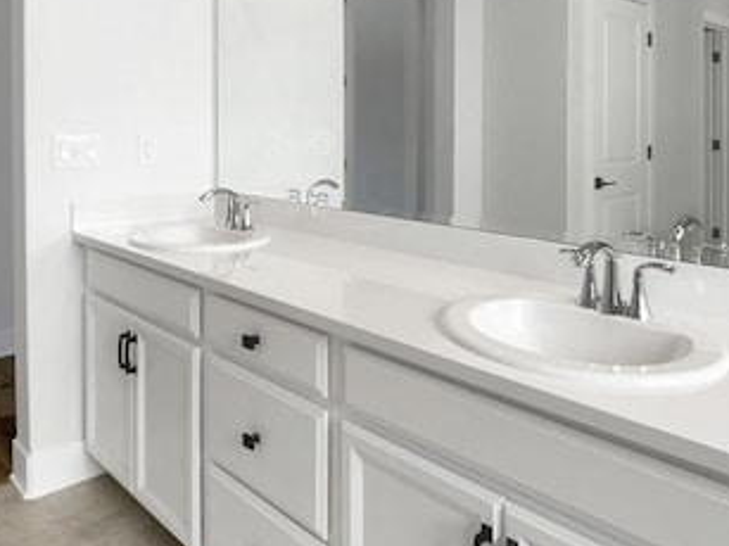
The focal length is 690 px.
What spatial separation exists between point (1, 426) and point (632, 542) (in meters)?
2.59

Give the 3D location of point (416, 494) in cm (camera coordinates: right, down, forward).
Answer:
(9, 36, 122)

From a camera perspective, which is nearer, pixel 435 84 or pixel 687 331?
pixel 687 331

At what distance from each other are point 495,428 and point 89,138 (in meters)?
1.77

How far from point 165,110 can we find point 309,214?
2.25 feet

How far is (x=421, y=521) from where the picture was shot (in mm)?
1216

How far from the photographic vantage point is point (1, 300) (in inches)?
140

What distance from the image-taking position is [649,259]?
1.44m

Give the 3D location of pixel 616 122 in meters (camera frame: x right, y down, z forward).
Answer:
(0.56, -0.34, 1.50)

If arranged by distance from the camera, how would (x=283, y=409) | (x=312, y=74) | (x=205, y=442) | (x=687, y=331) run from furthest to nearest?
(x=312, y=74), (x=205, y=442), (x=283, y=409), (x=687, y=331)

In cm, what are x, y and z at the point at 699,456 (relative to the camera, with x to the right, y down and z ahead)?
(39, 21, 83)

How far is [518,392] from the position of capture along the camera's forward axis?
100cm

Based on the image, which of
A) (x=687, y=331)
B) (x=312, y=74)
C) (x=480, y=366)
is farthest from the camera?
(x=312, y=74)

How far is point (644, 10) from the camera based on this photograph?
1.43 meters

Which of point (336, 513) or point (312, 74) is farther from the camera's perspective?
point (312, 74)

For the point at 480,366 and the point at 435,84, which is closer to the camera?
the point at 480,366

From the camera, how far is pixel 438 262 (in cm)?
185

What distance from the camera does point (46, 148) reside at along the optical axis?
218 cm

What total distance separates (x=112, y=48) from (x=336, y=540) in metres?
1.74

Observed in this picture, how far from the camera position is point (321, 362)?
137 centimetres

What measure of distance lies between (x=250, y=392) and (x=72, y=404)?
110 centimetres

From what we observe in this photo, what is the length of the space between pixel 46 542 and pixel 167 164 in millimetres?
1236

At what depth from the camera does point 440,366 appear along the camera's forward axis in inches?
43.9
